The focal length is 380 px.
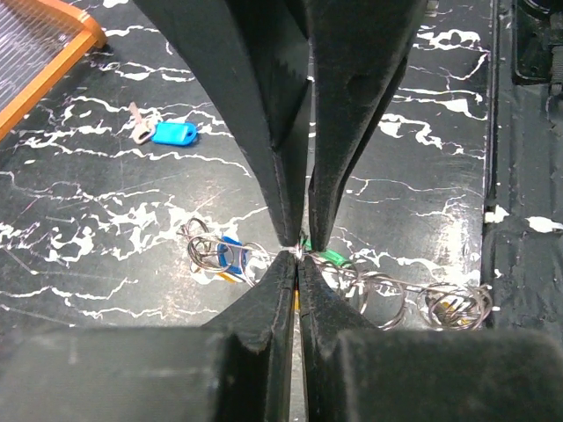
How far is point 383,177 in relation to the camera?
12.10 inches

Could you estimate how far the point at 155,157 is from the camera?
1.160ft

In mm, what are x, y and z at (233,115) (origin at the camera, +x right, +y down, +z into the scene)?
(-13, -25, 103)

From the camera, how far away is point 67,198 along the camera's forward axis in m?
0.353

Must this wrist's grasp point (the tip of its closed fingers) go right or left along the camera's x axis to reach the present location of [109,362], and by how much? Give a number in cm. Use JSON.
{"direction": "left", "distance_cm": 2.0}

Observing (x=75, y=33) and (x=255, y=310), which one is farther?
(x=75, y=33)

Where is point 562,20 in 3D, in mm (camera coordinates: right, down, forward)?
(254, -172, 327)

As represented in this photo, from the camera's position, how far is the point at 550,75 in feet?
1.020

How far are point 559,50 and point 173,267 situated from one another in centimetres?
37.6

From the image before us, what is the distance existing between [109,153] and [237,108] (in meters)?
0.305

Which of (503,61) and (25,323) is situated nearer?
(25,323)

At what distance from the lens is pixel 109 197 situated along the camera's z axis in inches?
13.58

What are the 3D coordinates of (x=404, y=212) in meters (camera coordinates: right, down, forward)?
(0.096, 0.001, 0.293)

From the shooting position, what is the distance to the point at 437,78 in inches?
13.22

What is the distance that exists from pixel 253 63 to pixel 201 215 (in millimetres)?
246

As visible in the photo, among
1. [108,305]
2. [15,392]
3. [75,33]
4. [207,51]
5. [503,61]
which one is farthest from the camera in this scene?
[75,33]

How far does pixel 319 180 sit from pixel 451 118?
252 mm

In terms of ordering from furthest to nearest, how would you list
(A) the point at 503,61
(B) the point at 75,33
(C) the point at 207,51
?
1. (B) the point at 75,33
2. (A) the point at 503,61
3. (C) the point at 207,51

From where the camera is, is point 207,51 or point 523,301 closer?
point 207,51

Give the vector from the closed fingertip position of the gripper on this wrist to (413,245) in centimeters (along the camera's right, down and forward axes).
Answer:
(9.3, 0.7, 13.2)

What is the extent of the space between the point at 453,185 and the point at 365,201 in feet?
0.232

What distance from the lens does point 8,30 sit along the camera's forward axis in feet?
1.482

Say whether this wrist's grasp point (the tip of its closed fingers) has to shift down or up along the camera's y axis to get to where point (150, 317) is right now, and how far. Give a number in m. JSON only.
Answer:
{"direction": "down", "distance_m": 0.063}

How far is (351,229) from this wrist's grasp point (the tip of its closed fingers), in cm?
15.4

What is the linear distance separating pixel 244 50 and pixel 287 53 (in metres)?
0.032

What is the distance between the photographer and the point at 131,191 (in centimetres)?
34.4

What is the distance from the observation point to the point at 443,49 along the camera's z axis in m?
0.348
